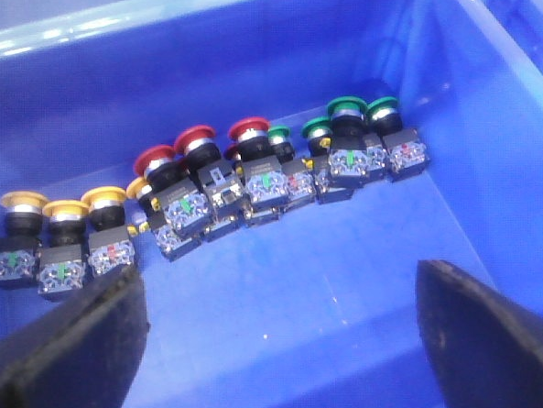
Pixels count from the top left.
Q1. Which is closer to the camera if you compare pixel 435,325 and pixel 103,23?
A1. pixel 435,325

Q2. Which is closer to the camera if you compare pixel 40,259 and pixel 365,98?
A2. pixel 40,259

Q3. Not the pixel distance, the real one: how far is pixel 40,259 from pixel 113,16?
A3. 19.9 centimetres

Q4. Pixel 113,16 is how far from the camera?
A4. 31.2 centimetres

